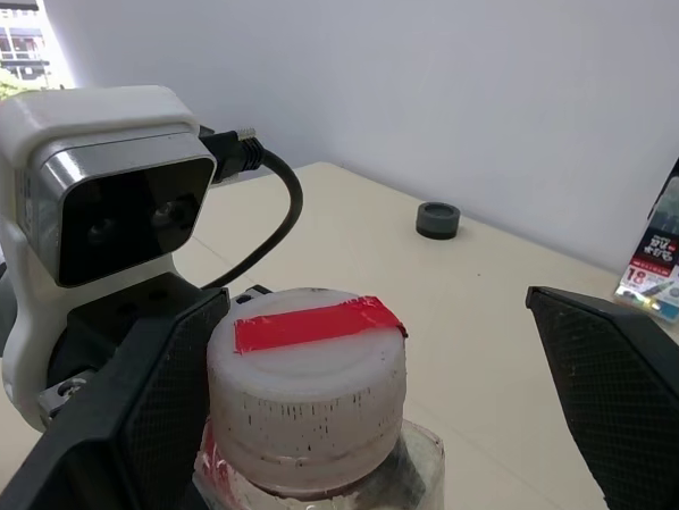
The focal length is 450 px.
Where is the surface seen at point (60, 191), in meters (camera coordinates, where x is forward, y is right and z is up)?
(0.095, -0.060, 0.014)

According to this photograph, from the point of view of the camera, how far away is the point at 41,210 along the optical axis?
0.101 m

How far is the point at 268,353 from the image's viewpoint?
0.280 ft

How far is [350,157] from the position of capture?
32.89 inches

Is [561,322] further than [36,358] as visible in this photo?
No

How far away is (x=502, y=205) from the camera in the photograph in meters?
0.674

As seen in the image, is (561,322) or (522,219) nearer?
(561,322)

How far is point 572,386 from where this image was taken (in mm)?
84

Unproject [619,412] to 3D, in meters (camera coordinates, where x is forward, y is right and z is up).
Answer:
(0.070, 0.044, -0.025)

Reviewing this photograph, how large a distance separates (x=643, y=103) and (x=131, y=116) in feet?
1.930

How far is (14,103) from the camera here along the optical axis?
0.100 metres

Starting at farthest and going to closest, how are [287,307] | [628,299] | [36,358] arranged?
[628,299] → [36,358] → [287,307]

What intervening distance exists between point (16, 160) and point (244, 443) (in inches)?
3.14

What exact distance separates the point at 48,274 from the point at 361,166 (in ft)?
2.404

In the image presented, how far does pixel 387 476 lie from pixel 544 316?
4.8 centimetres

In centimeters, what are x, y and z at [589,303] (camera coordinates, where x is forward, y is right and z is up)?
(8.3, 4.6, -0.9)

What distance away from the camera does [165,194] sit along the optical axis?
0.113 metres

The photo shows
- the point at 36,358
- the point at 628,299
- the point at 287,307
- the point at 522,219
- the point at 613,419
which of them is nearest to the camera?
the point at 613,419

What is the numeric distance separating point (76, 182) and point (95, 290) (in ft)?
0.177

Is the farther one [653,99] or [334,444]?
[653,99]

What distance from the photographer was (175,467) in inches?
2.72

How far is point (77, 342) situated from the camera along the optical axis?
13.1 centimetres

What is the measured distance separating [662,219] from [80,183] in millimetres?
577
